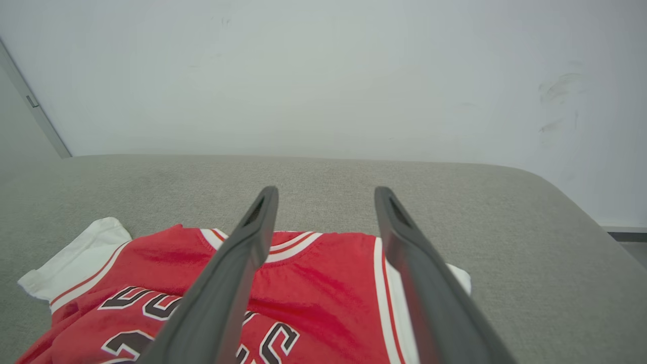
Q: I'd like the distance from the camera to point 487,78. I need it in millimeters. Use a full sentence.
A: The depth of point 487,78 is 519 millimeters.
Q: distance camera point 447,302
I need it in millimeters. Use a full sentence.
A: The z-distance from the camera to point 447,302 is 62 millimeters.
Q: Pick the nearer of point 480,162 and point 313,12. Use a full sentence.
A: For point 480,162 versus point 313,12, closer to the camera is point 313,12.
